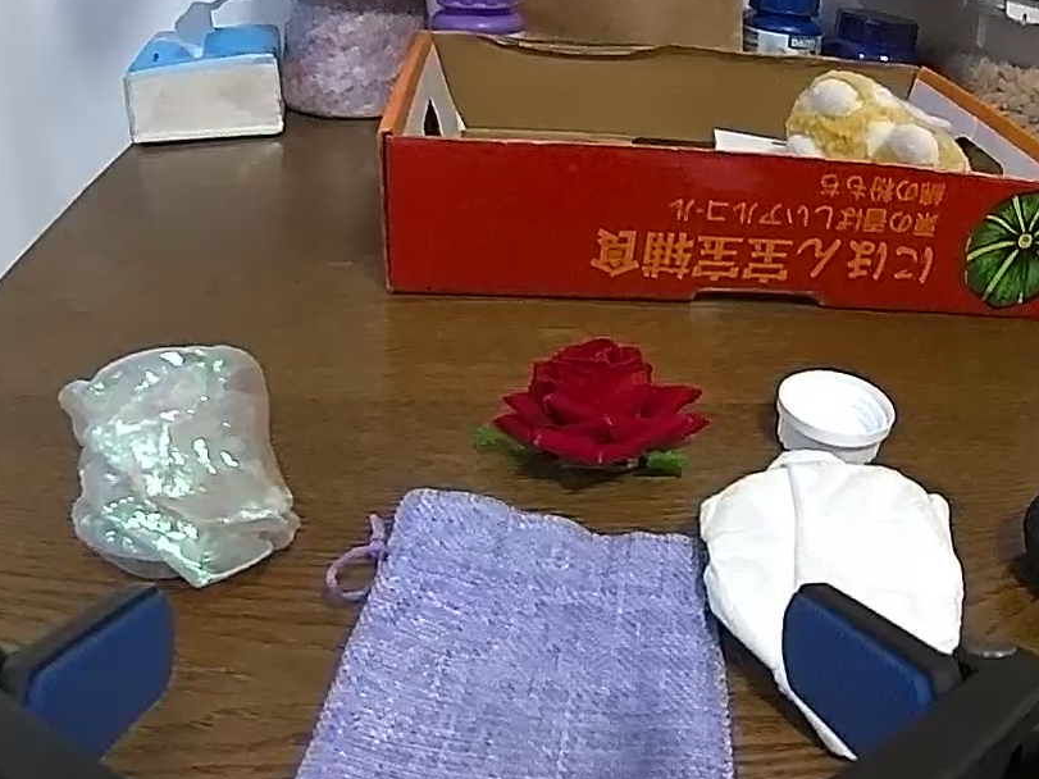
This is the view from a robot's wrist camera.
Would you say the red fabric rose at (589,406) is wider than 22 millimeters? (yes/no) Yes
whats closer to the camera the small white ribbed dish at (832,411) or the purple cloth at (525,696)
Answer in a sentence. Between the small white ribbed dish at (832,411) and the purple cloth at (525,696), the one that comes first in depth is the purple cloth.
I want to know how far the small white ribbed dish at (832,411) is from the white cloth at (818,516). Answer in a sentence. Going straight from the small white ribbed dish at (832,411) to the white cloth at (818,516) covers 59 millimeters.
